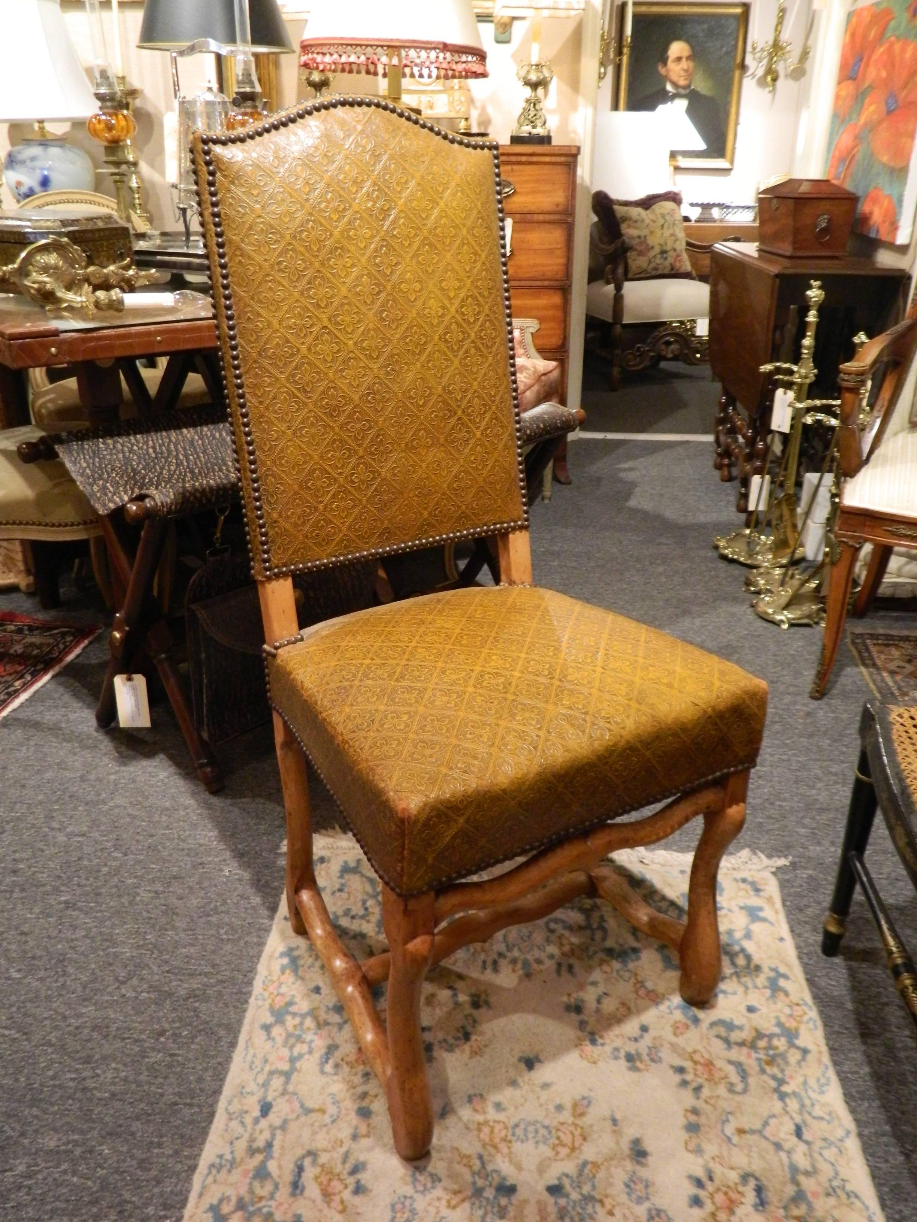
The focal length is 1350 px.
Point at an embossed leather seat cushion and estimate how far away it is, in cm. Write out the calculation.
Pixel: (504, 722)
Opposite edges: (295, 730), (764, 711)
Size in the image = √((764 − 295)² + (730 − 711)²) = 469 px
Physical size ≈ 62.9 cm
Distance = focal length × physical size ÷ size in the image = 1350 × 62.9 ÷ 469 = 181.1 cm
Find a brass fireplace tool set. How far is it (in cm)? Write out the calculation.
Pixel: (781, 505)
Opposite edges: (777, 622), (816, 280)
Size in the image = √((816 − 777)² + (622 − 280)²) = 344 px
Physical size ≈ 84.5 cm
Distance = focal length × physical size ÷ size in the image = 1350 × 84.5 ÷ 344 = 331.6 cm
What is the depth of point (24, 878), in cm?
231.0
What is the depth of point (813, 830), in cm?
240.2
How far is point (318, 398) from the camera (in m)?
1.93
